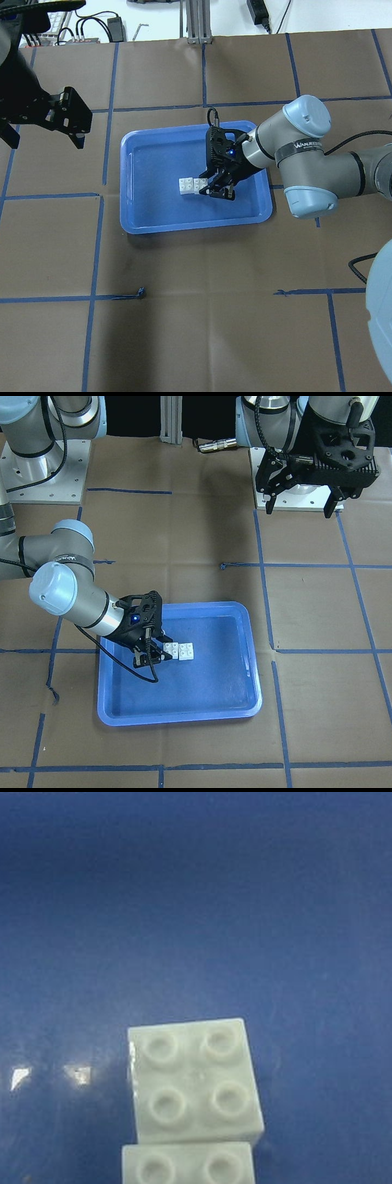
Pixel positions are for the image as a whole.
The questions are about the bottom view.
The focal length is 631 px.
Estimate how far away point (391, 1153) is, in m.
0.175
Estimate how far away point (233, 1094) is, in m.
0.160
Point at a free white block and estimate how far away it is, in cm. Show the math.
Position in the image: (196, 1089)
Opposite edges: (132, 1089), (255, 1078)
Span in the image = sqrt((255 - 132)**2 + (1089 - 1078)**2) = 123 px
True span ~ 3.2 cm
Distance from the camera = focal length * true span / span in the image = 631 * 3.2 / 123 = 16.4 cm
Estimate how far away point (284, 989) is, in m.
0.199
